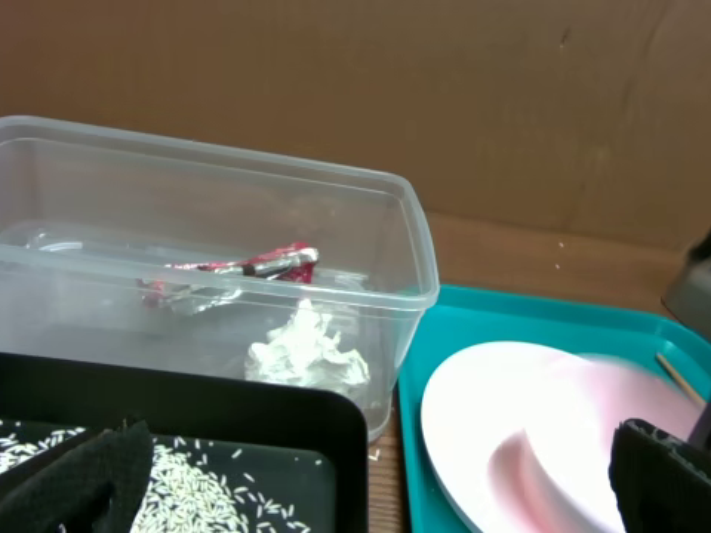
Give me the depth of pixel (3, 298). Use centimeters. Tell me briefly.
Relative to the camera, pixel (3, 298) sits at a depth of 25.2 centimeters.
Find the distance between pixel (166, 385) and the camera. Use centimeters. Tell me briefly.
Pixel (166, 385) appears at a camera distance of 26.4 centimeters.
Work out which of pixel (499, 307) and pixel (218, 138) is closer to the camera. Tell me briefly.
Of pixel (499, 307) and pixel (218, 138), the lower depth value goes to pixel (499, 307).
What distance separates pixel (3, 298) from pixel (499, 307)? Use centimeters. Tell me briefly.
Pixel (3, 298) and pixel (499, 307) sit about 36.5 centimeters from each other.
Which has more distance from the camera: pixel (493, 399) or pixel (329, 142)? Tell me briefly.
Between pixel (329, 142) and pixel (493, 399), the greater distance from the camera belongs to pixel (329, 142).
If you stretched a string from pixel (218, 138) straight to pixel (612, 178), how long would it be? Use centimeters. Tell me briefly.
Measured point to point, pixel (218, 138) and pixel (612, 178) are 49.7 centimeters apart.
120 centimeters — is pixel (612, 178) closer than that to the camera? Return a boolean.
true
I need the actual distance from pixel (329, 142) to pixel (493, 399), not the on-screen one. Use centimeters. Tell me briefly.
The actual distance between pixel (329, 142) and pixel (493, 399) is close to 37.8 centimeters.
